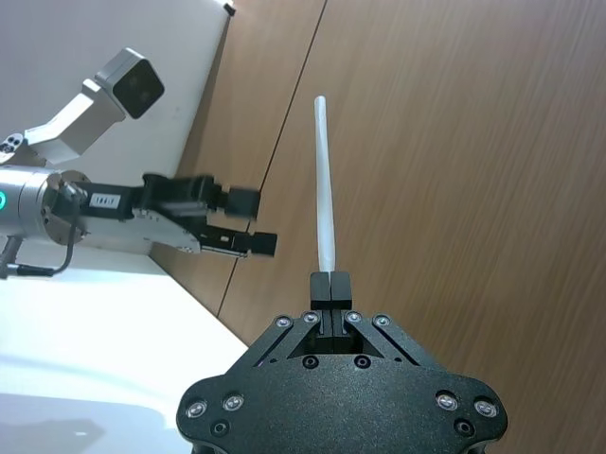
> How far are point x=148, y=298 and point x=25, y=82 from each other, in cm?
About 63.5 centimetres.
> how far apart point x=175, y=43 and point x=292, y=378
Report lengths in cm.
About 127.2 centimetres.
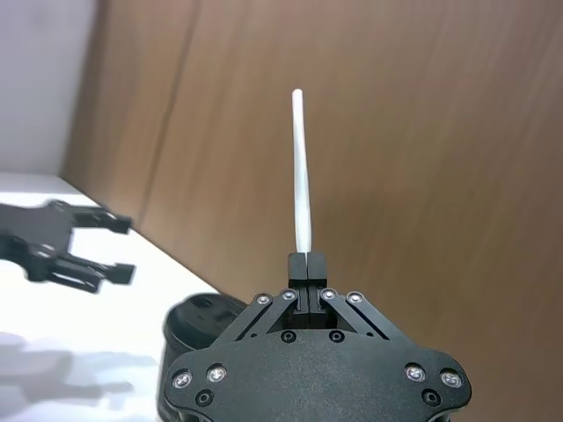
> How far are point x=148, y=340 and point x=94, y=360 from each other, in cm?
About 7.3 centimetres.
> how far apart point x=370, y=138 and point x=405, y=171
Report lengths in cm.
About 7.4 centimetres.
